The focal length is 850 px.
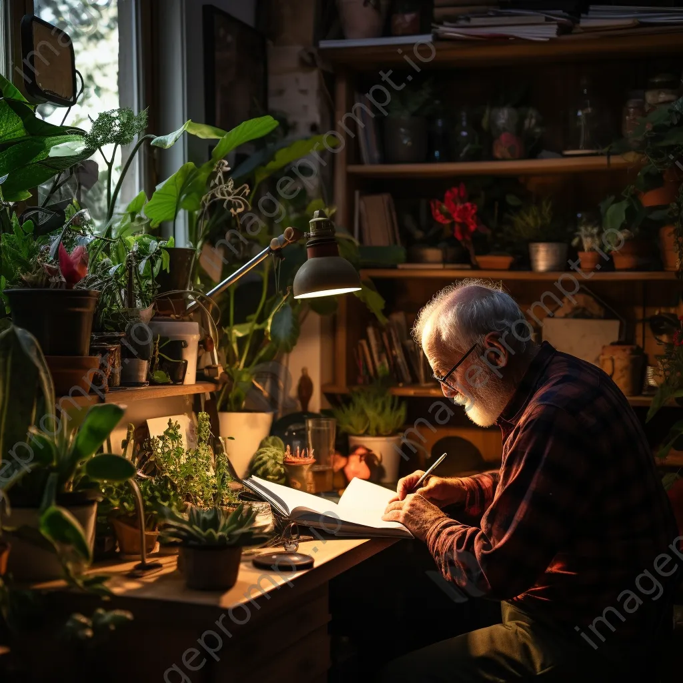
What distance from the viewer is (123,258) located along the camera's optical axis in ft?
6.82

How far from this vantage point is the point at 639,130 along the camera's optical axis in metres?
2.83

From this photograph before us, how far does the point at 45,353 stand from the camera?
5.47ft

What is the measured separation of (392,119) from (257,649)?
2206 millimetres

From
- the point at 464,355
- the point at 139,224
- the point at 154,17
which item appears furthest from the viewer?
the point at 154,17

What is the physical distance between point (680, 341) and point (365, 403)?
3.53 feet

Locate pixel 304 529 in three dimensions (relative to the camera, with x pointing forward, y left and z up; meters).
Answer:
(1.98, 0.09, -0.44)

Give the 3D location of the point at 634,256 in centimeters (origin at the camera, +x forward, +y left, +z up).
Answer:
(302, -104, 30)

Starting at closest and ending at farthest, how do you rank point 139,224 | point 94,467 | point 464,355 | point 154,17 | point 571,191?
point 94,467
point 464,355
point 139,224
point 154,17
point 571,191

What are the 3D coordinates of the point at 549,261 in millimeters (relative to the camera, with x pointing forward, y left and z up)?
(3111, -760, 293)

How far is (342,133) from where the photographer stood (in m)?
3.23

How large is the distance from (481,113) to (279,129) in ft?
2.58

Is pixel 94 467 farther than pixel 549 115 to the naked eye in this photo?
No

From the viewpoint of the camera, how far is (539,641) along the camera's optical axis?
1729 millimetres

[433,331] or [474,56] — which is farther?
[474,56]

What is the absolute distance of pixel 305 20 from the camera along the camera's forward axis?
3.20m

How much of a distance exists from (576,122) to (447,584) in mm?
1983

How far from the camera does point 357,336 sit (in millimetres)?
3436

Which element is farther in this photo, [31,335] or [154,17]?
[154,17]

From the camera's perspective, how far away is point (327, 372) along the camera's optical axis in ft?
10.8

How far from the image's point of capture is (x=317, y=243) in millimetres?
2070

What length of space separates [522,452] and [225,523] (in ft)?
1.91

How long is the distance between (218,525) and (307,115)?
203 cm
